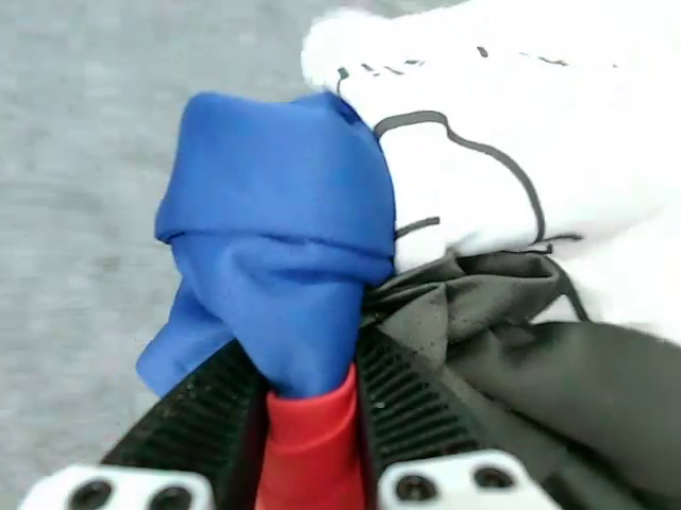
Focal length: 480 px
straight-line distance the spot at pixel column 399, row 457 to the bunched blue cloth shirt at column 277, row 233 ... 49 mm.
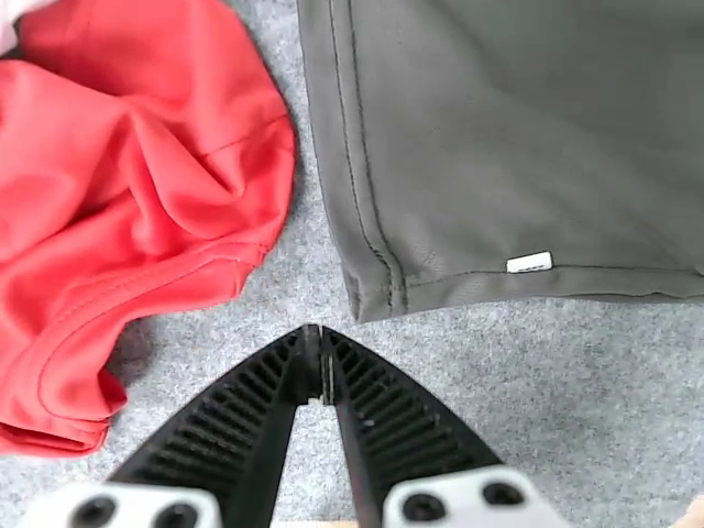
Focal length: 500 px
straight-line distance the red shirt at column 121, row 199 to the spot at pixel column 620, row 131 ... 193 mm.
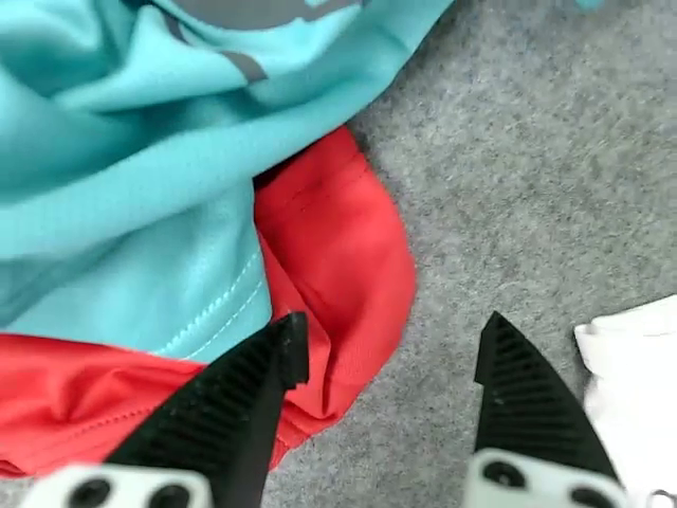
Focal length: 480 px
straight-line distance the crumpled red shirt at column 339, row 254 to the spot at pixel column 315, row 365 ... 38 mm.
